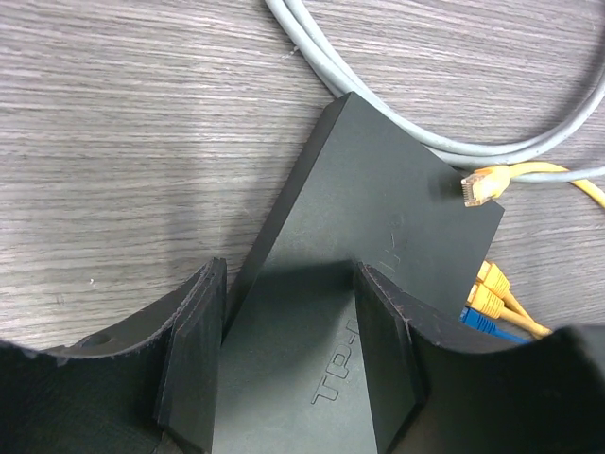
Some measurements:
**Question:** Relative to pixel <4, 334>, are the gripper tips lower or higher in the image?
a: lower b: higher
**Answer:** b

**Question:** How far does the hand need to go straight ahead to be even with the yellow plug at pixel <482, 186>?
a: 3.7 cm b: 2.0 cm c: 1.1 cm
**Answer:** a

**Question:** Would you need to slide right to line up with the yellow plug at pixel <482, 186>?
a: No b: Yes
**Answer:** b

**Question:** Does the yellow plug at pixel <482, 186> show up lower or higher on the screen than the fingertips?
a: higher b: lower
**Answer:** a

